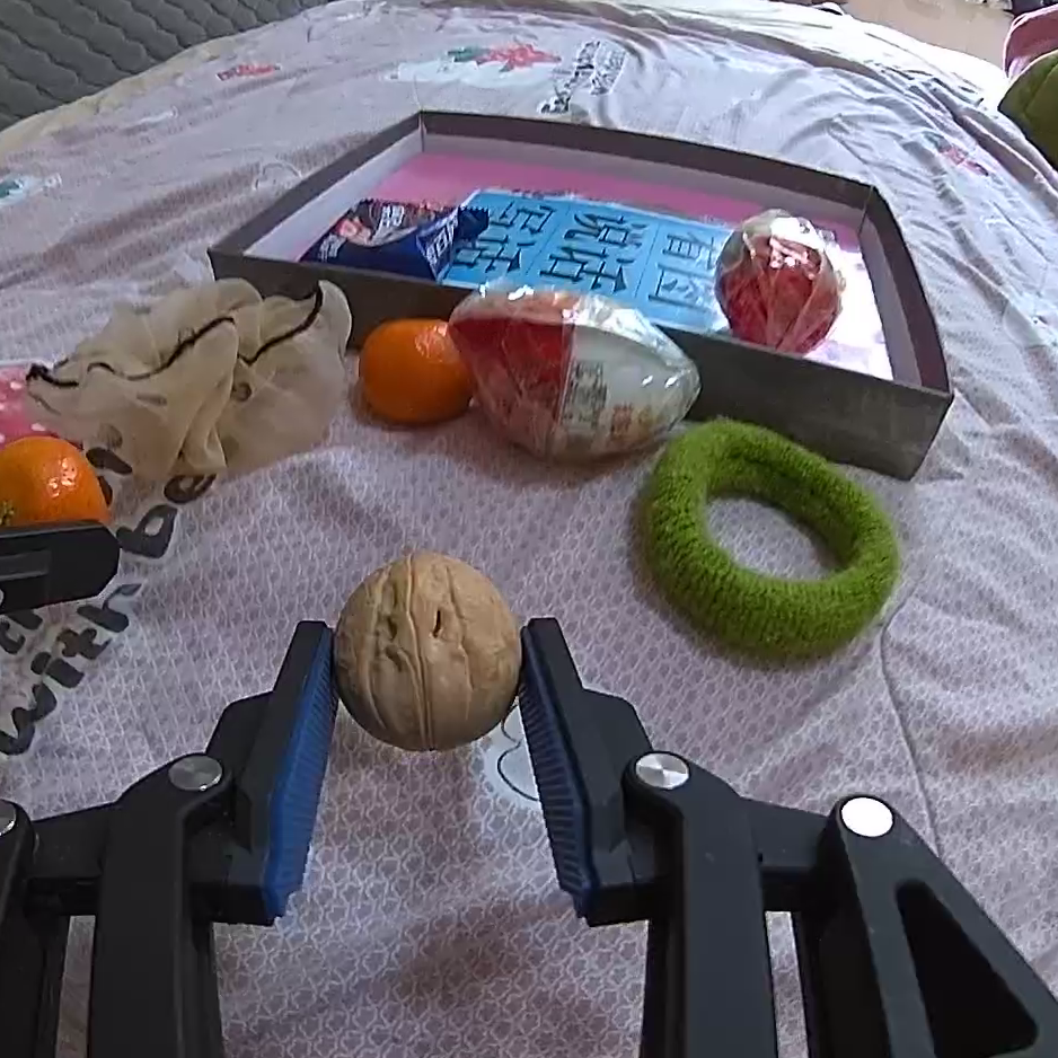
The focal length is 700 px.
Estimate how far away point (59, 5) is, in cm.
65.6
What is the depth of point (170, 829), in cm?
6.4
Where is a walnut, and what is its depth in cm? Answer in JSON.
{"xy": [425, 652], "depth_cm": 10.6}
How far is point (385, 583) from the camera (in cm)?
11.4
